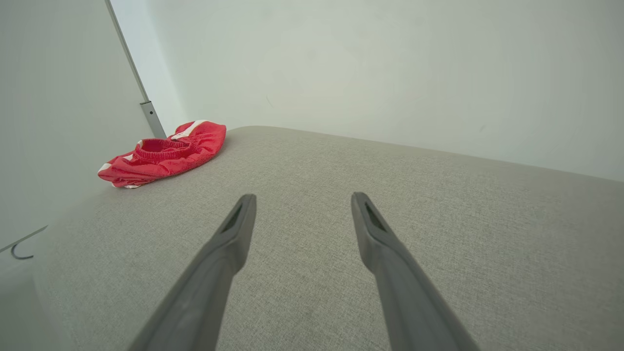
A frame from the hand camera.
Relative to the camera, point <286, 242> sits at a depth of 242 mm.
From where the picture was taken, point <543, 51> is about 373 mm away.
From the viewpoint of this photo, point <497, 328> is 155 mm away.
